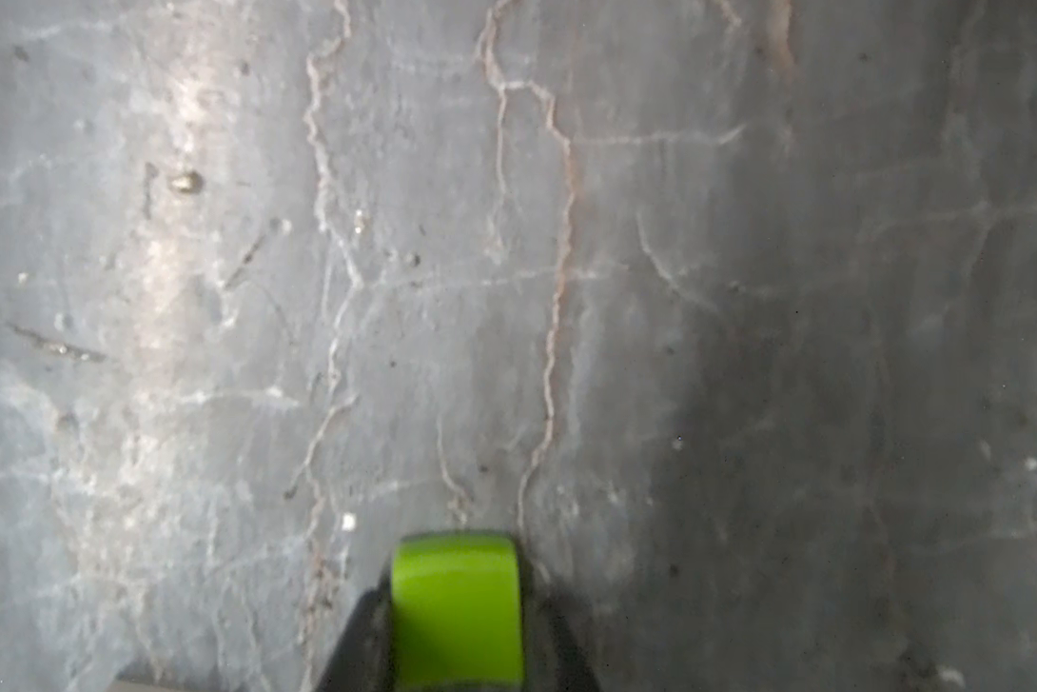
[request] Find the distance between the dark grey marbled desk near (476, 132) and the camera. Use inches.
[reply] about 3.6 in
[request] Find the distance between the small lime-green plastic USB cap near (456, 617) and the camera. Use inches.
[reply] about 3.5 in
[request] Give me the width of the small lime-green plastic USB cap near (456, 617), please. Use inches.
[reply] about 0.7 in
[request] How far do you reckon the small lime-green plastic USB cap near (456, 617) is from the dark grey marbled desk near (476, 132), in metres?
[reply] about 0.063 m
